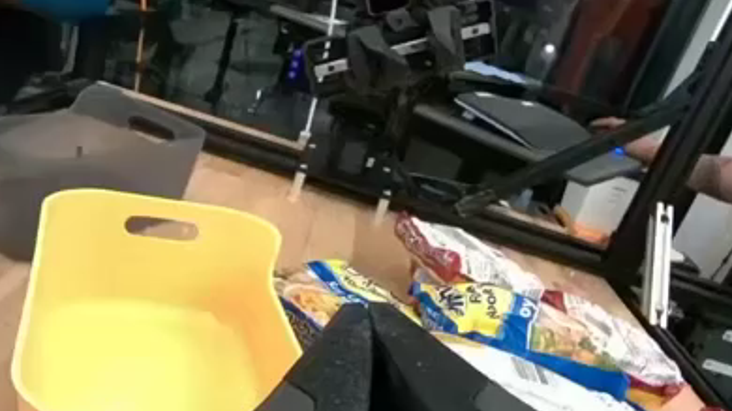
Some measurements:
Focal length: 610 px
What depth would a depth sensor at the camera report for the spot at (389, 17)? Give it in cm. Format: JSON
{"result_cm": 58.4}
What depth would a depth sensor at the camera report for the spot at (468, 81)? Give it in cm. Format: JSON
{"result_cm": 126.0}
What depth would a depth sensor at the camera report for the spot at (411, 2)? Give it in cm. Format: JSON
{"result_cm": 58.5}
